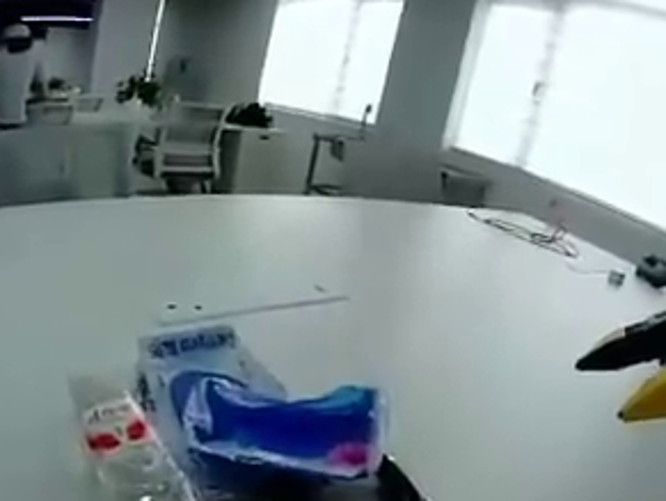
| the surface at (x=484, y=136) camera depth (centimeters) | 291 |
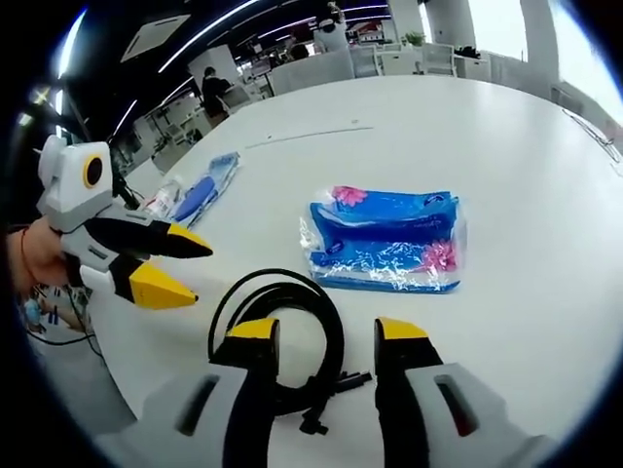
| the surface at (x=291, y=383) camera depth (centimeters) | 12 |
